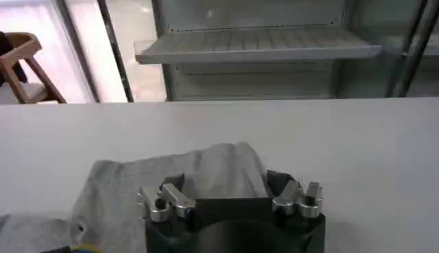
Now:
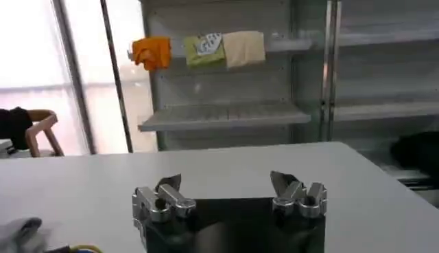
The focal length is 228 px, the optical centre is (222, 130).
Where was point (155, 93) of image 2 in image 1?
[158, 11]
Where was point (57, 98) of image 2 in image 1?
[35, 17]
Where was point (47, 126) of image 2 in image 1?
[28, 54]
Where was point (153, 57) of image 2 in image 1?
out of view
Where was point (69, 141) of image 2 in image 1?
[64, 74]
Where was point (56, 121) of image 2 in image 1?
[40, 47]
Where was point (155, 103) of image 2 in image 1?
[160, 24]
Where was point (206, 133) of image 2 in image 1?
[225, 68]
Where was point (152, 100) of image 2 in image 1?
[155, 20]
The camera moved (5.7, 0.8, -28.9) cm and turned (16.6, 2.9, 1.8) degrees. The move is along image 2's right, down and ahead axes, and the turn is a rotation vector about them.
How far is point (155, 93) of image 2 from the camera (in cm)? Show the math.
Same point in image 1: (158, 11)
Lens distortion: small
Without the rotation = (158, 11) rotated by (-16.6, -2.9, -1.8) degrees = (150, 87)
Parallax in y = 87 - 93 = -6 px, too small to triangulate
Depth by eye ≈ 151.8 cm
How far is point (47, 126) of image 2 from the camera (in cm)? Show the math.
Same point in image 1: (28, 54)
Lens distortion: small
Without the rotation = (28, 54) rotated by (-16.6, -2.9, -1.8) degrees = (16, 127)
Parallax in x = 16 - 47 = -31 px
Pixels from centre = 16 - 222 = -206 px
Depth = (focal length · move right - pixels from centre · move ahead) / parallax = (228 · 5.7 - (-206) · (-28.9)) / (-31) = (1299.6 - 5953.4) / (-31) = -4653.8 / (-31) = 150.1 cm
